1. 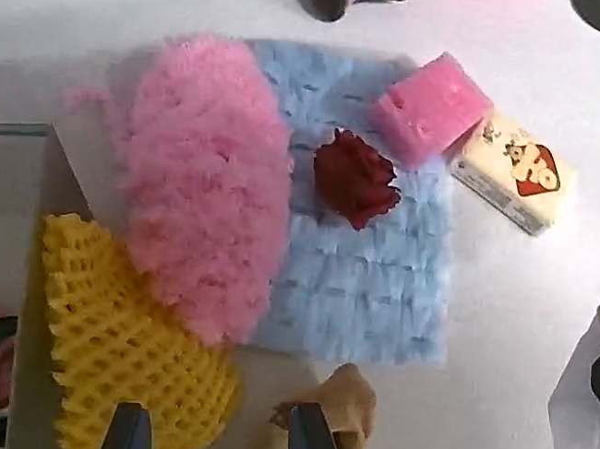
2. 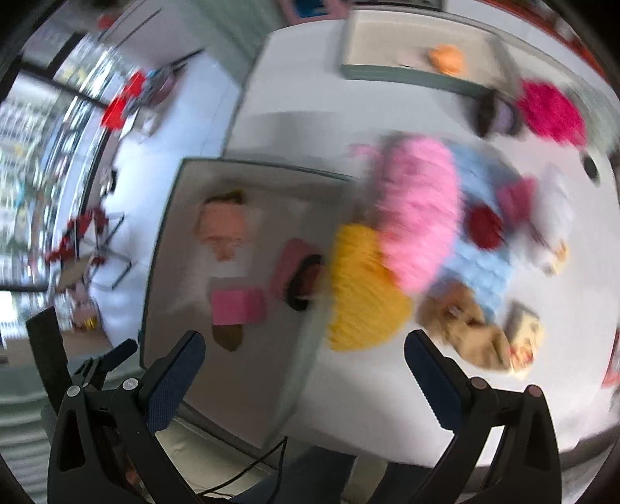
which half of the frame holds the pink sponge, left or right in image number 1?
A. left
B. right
B
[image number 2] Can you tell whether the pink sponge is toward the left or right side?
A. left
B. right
B
